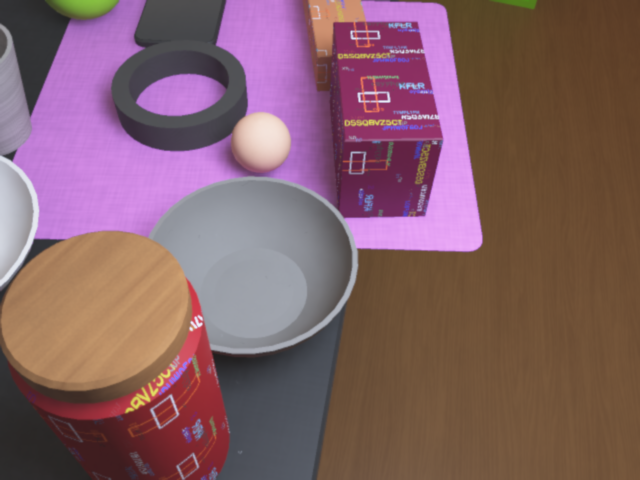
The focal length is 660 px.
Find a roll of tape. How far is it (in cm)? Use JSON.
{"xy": [174, 64], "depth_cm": 53.8}
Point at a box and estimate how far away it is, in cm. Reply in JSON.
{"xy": [382, 120], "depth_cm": 41.0}
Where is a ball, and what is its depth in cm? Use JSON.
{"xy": [260, 142], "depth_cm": 45.1}
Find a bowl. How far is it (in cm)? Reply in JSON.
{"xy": [261, 261], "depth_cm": 43.2}
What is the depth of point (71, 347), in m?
0.230
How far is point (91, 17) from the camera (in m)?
0.572
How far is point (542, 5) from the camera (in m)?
1.730
